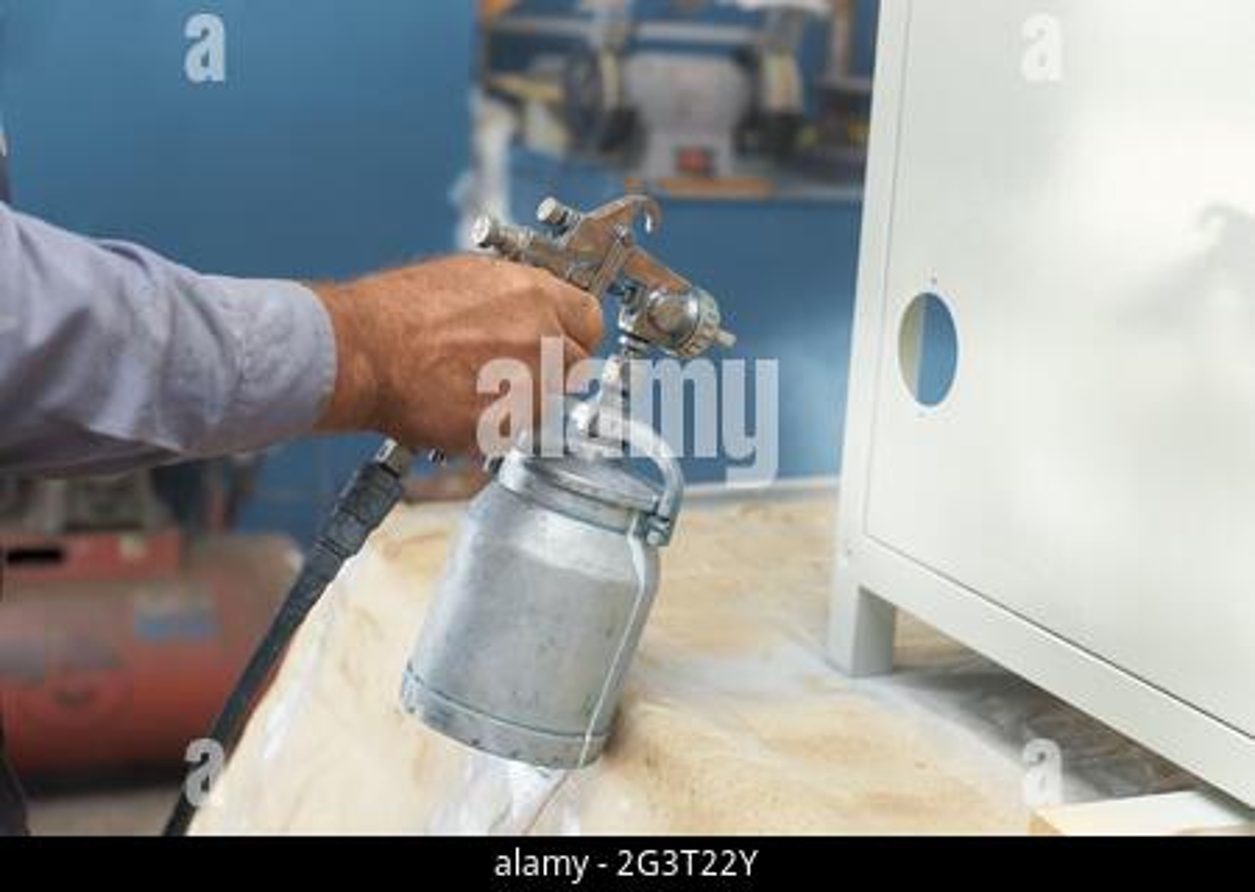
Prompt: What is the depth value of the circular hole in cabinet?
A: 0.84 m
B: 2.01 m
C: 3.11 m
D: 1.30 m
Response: D

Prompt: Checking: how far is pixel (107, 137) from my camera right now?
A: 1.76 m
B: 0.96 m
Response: A

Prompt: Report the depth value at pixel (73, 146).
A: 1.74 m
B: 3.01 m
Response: A

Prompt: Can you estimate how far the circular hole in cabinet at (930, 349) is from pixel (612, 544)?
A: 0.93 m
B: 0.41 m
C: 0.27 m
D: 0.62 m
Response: C

